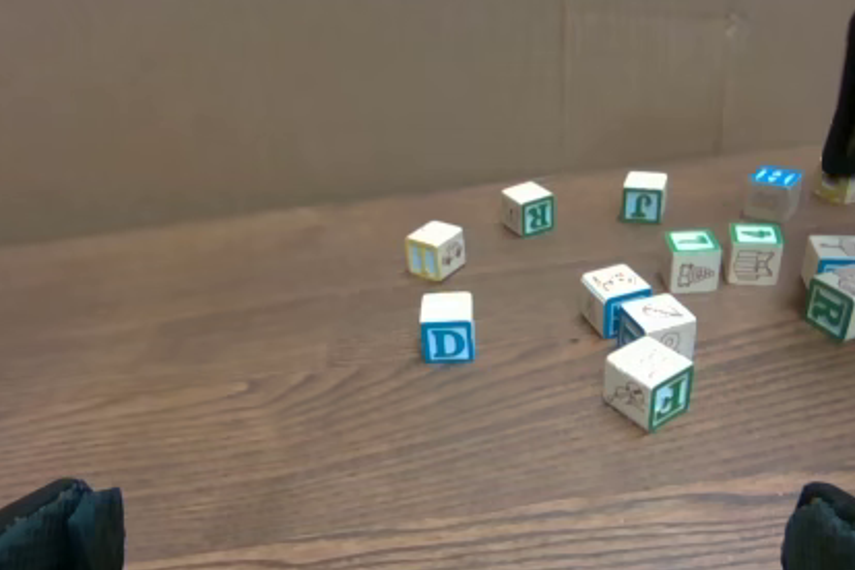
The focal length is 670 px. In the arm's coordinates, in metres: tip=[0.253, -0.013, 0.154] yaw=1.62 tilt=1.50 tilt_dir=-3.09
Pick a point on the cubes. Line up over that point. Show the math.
Cubes: pixel (651, 385)
Spot straight below the gripper: below the picture
Gap right in the picture ~ 0.095 m
Gap up in the picture ~ 0.184 m
Picture right, in the arm's axes = (cos(yaw), sin(yaw)) = (cos(1.62), sin(1.62)) = (-0.049, 0.999)
Picture up, in the arm's axes = (-sin(yaw), cos(yaw)) = (-0.999, -0.049)
Move = gap right * picture right + gap up * picture up = 0.095 * (-0.049, 0.999) + 0.184 * (-0.999, -0.049) = (-0.188, 0.086) m
New position = tip + move = (0.253, -0.013) + (-0.188, 0.086) = (0.065, 0.073) m
Distance to move = sqrt((-0.188)**2 + 0.086**2) = 0.207 m
Lined up to begin with (within 0.02 m)? 0.207 >= 0.02, so no
